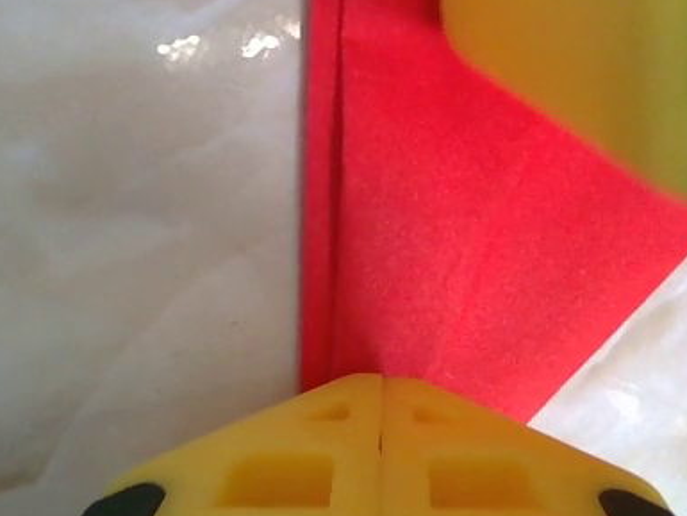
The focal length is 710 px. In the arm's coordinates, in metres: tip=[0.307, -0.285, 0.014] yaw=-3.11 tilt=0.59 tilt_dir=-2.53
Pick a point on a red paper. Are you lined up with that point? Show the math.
Red paper: pixel (479, 240)
Where the gripper would land: (375, 404)
Offset right in the image ≈ 0.015 m
Offset up in the image ≈ 0.022 m
Image right, in the arm's axes = (cos(yaw), sin(yaw)) = (cos(-3.11), sin(-3.11)) = (-1.000, -0.032)
Image up, in the arm's axes = (-sin(yaw), cos(yaw)) = (0.032, -1.000)
Move = offset right * image right + offset up * image up = 0.015 * (-1.000, -0.032) + 0.022 * (0.032, -1.000) = (-0.014, -0.022) m
New position = tip + move = (0.307, -0.285) + (-0.014, -0.022) = (0.293, -0.307) m
Distance to move = sqrt((-0.014)^2 + (-0.022)^2) = 0.026 m
Lined up (within 0.02 m)? 0.026 >= 0.02, so no
